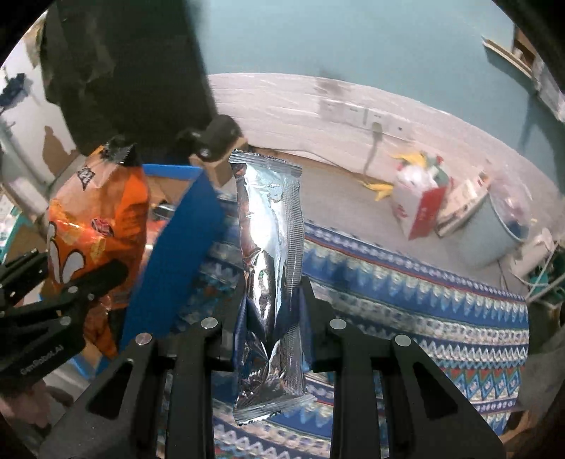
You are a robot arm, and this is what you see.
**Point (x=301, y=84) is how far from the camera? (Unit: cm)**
It's roughly 66 centimeters from the lens.

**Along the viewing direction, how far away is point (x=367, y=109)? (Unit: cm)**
The camera is 62 centimeters from point (x=367, y=109).

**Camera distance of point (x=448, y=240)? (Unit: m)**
That's 0.67 meters.

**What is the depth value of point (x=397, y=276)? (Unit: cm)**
About 27 centimeters from the camera.

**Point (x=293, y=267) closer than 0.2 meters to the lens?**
Yes.

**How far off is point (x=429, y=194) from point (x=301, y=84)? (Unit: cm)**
Straight line: 57 centimeters.

